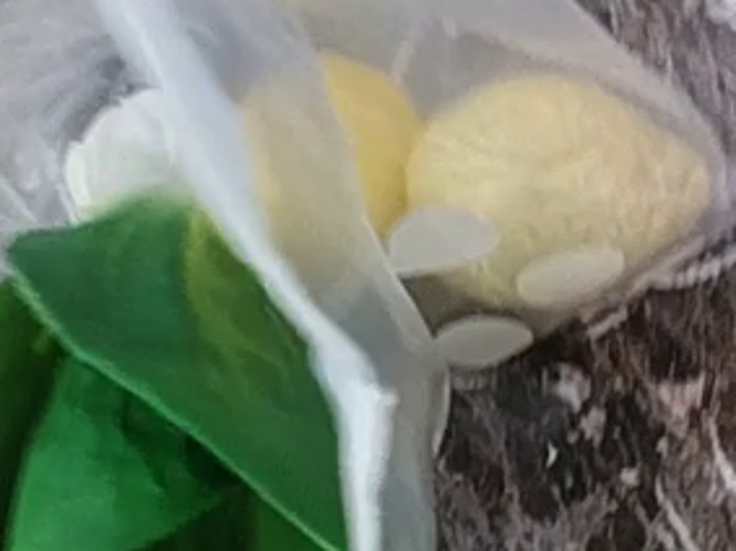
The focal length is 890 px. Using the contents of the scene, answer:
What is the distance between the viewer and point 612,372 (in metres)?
0.272

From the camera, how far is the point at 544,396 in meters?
0.275

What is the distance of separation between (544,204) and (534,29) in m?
0.122

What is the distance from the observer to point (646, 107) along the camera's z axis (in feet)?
0.979

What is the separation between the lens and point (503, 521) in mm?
266

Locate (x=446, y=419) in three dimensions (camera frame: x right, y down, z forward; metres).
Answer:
(0.025, 0.046, 0.280)

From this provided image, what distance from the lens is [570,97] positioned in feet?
0.754

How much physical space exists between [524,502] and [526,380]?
39mm

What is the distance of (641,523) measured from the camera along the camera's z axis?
254mm

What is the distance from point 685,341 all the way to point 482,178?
0.096m

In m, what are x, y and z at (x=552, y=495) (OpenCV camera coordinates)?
(0.057, 0.067, 0.264)

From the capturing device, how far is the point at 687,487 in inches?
9.97

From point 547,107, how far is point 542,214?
2.8 centimetres

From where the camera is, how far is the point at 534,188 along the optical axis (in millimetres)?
223

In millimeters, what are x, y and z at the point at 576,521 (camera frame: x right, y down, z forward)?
(64, 74, 259)

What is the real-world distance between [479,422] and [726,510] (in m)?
0.083

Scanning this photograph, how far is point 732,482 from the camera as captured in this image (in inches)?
9.83
